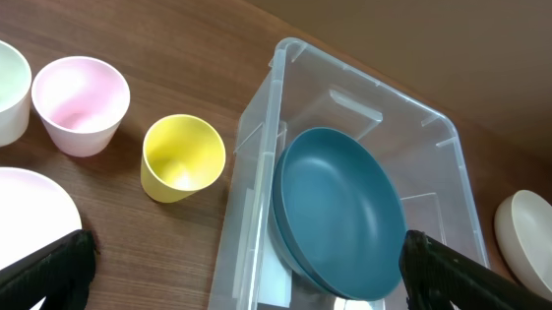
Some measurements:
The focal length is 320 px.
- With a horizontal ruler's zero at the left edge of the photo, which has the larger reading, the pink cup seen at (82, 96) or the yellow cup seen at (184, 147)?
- the yellow cup
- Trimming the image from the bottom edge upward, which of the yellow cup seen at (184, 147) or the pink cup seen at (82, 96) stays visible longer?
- the pink cup
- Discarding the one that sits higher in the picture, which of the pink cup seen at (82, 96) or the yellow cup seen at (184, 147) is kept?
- the yellow cup
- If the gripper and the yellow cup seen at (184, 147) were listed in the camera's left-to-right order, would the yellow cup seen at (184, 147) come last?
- no
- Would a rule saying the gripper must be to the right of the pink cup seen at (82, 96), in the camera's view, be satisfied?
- yes
